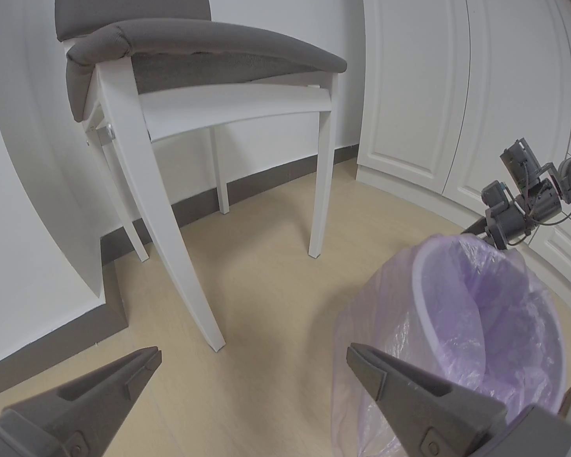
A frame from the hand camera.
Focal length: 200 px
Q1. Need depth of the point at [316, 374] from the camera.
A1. Approximately 29.8 cm.

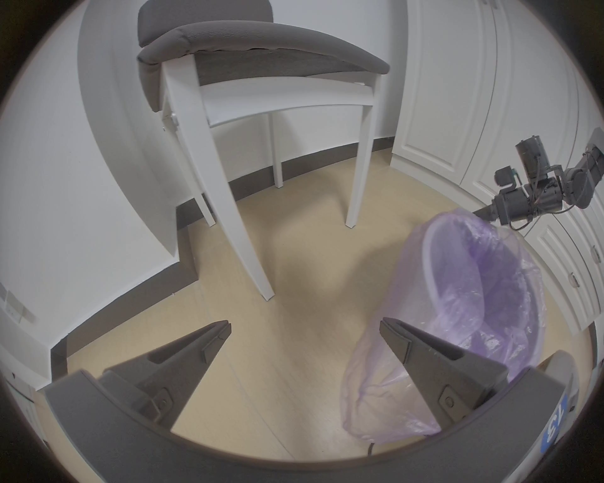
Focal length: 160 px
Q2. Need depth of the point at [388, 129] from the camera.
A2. Approximately 93.9 cm.

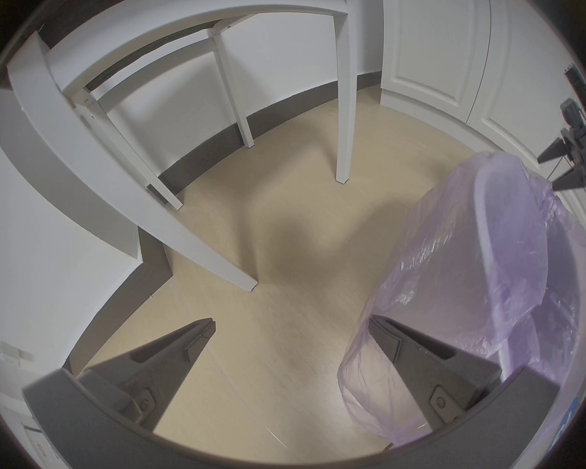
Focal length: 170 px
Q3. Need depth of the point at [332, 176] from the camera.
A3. Approximately 42.9 cm.

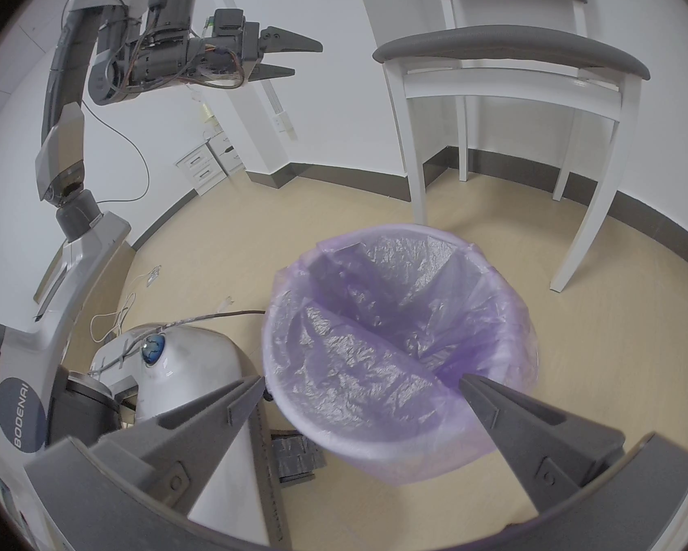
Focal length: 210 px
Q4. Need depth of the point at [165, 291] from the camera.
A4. Approximately 92.7 cm.

